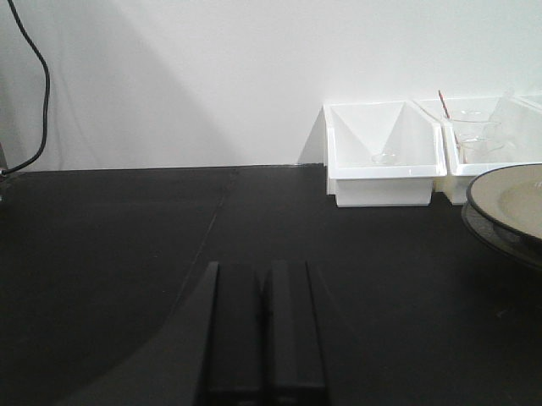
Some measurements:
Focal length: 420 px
How far away does point (133, 63) sit from the point where this was shot?
30.9 in
Need to know the nearer one: point (505, 103) or point (115, 335).
Point (115, 335)
the camera and point (152, 268) less than 40 in apart? True or false?
True
How far into the scene is point (203, 304), counting from the camera?
3.7 in
what is the distance from camera to point (66, 207) minus the distance to point (331, 317)
23.8 in
